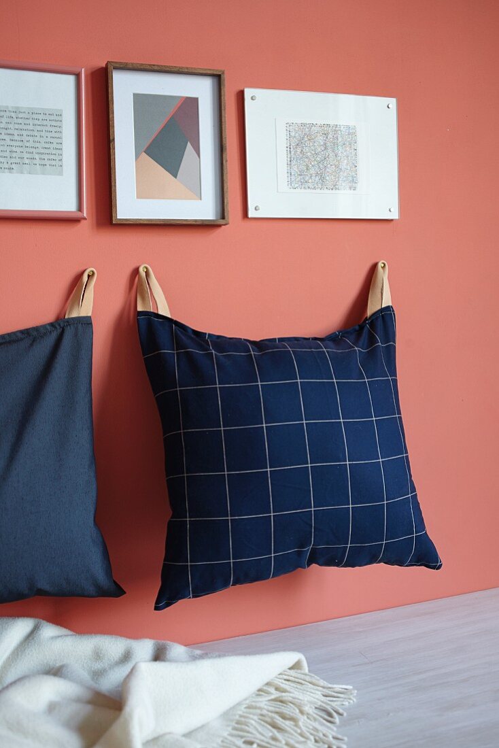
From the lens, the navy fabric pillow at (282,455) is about 1.87 meters away.
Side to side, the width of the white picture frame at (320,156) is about 0.30 meters.
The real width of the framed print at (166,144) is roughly 0.22 meters.
